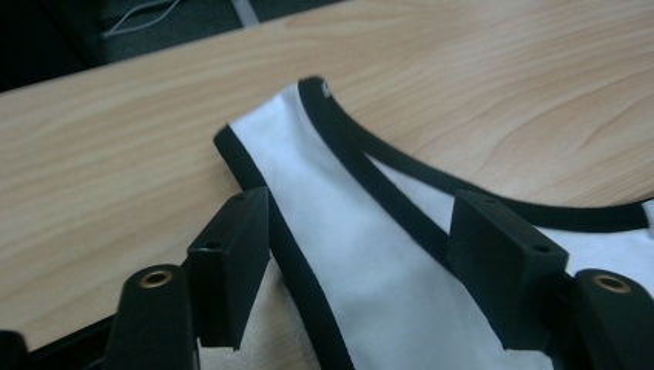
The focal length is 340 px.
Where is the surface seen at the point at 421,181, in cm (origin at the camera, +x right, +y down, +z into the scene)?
(3.8, -0.2, 13.3)

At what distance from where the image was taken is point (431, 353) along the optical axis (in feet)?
0.331

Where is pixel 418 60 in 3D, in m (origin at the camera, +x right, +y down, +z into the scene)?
(0.048, -0.065, 0.173)

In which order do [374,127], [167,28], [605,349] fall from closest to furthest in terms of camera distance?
[605,349], [374,127], [167,28]

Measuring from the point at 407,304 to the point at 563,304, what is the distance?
0.174 ft

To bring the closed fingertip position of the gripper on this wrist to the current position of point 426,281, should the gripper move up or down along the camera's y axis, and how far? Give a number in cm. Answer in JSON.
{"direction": "down", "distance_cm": 2.5}

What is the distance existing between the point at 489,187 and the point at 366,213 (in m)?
0.051

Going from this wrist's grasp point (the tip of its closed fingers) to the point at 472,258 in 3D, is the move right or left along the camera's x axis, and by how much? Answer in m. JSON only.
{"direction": "right", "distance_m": 0.027}

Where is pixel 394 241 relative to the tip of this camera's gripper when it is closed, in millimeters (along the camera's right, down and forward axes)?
(14, 12, 6)

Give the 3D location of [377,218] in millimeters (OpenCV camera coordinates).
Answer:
(18, 12, 123)

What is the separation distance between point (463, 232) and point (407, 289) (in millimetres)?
34

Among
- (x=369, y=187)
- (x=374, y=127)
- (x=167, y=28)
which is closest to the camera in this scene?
(x=369, y=187)

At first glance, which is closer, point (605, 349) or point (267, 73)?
point (605, 349)

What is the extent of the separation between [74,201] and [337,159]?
0.353 feet

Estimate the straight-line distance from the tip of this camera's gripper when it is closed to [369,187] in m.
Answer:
0.016

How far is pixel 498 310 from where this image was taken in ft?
0.238

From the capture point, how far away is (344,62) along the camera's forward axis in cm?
17.5

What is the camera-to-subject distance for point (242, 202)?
0.290 ft

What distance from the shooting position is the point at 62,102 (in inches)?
6.53

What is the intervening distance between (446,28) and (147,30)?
1543 mm

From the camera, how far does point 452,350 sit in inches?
3.99

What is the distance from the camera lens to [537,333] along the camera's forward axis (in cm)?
6.7

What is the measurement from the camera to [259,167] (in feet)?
0.419

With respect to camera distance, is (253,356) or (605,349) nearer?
(605,349)

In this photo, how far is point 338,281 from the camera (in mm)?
113

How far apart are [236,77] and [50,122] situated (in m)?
0.091

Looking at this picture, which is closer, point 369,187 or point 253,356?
point 253,356
